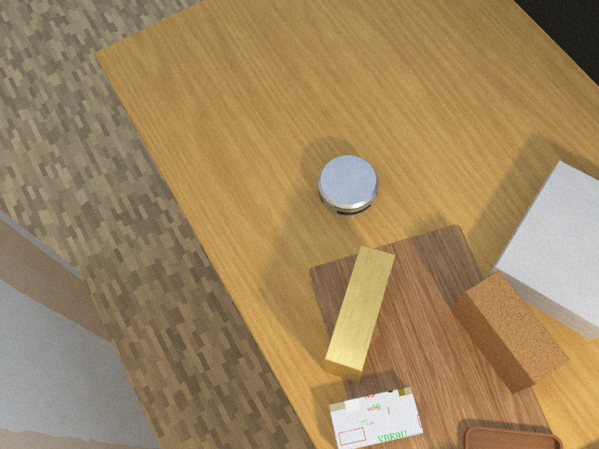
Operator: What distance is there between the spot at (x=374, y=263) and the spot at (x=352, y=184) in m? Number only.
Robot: 0.154
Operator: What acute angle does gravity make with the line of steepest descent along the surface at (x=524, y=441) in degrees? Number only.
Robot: 90
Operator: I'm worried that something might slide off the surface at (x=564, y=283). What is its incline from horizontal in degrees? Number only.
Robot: 0
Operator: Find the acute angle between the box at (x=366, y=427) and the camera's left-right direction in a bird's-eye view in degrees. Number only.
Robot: 12
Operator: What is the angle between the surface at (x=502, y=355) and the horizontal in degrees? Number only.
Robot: 90
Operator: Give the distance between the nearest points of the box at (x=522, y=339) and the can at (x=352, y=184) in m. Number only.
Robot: 0.178
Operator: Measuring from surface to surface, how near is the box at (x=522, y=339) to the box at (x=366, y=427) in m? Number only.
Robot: 0.105
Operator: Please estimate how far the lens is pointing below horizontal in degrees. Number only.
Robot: 67
